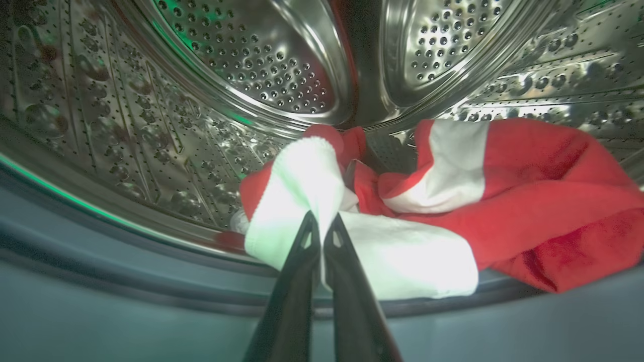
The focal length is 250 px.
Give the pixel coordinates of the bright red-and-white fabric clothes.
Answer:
(543, 201)

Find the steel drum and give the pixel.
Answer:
(276, 66)

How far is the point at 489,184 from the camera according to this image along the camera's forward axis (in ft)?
0.38
